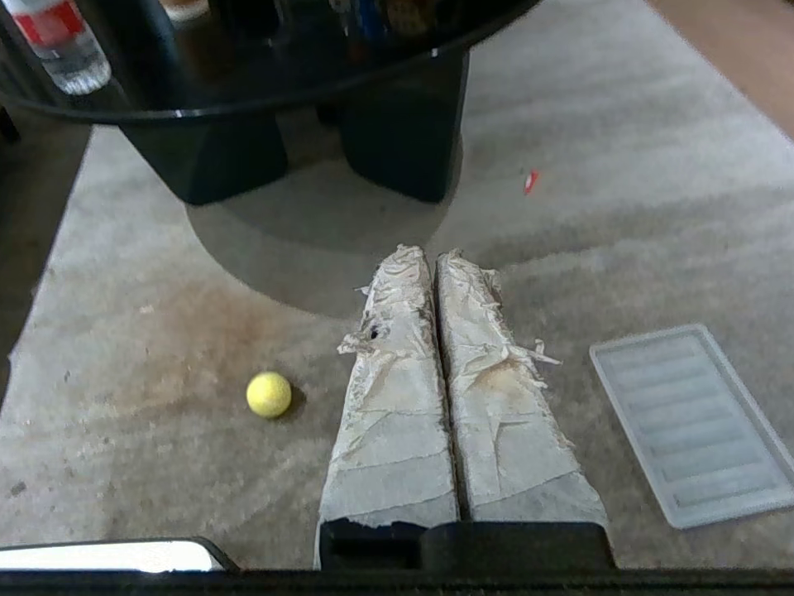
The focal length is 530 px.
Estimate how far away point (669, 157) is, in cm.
106.1
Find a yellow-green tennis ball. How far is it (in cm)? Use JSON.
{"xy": [267, 387], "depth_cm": 78.9}
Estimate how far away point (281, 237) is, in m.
1.058
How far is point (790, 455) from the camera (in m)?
0.695
